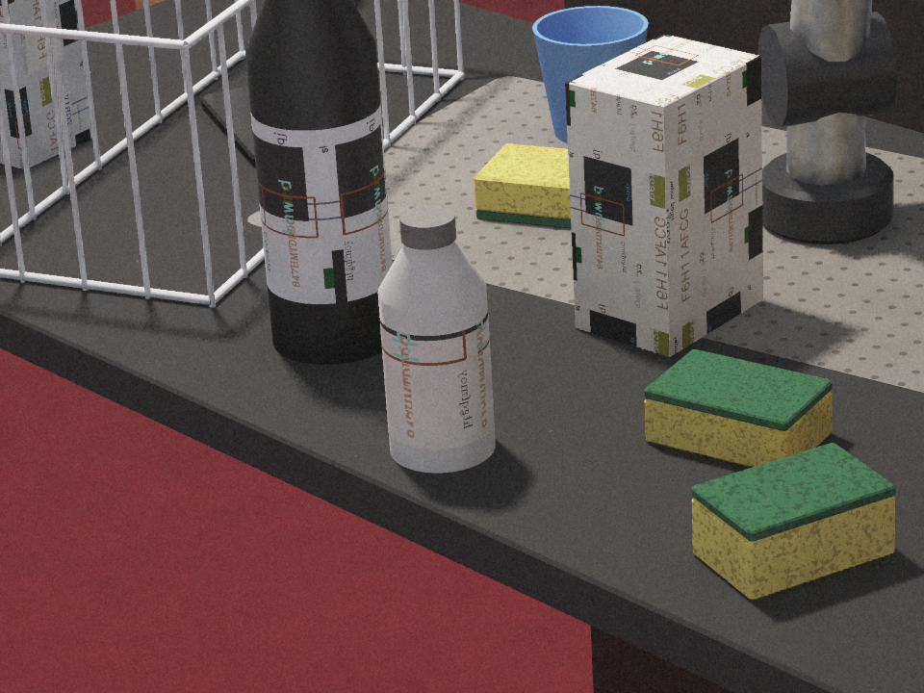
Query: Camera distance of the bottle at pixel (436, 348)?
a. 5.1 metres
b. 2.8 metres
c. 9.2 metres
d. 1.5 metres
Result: d. 1.5 metres
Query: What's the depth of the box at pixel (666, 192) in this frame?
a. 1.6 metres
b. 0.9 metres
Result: a. 1.6 metres
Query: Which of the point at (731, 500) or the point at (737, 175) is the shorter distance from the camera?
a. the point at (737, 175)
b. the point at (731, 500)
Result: b. the point at (731, 500)
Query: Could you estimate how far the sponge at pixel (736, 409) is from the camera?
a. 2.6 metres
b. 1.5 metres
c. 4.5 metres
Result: b. 1.5 metres
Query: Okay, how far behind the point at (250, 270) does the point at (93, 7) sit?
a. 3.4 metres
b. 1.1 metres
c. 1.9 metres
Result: a. 3.4 metres
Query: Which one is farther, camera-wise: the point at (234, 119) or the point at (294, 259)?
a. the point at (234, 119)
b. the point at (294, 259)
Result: a. the point at (234, 119)
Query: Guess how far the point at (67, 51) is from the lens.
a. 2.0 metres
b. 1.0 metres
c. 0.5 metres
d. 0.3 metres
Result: a. 2.0 metres
